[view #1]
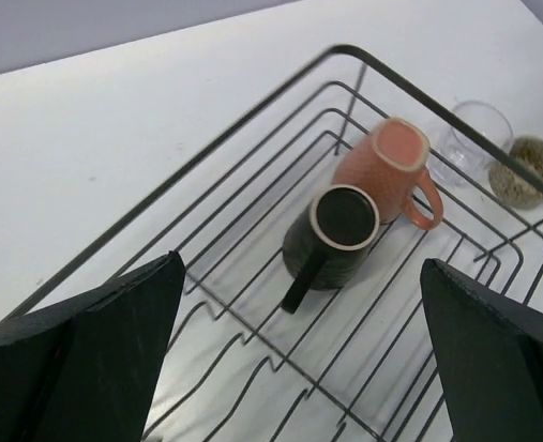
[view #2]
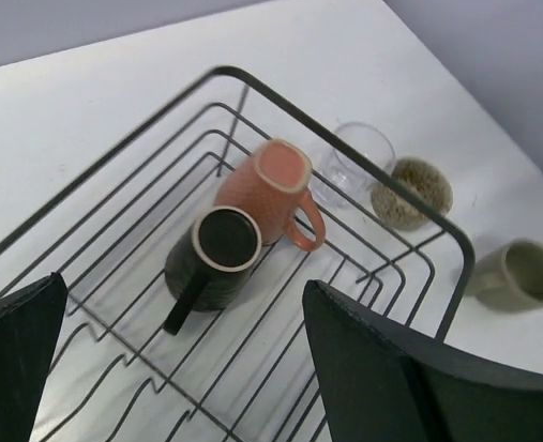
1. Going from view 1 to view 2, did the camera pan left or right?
Right.
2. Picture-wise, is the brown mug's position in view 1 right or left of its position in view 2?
Right.
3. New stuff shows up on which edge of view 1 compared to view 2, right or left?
Left.
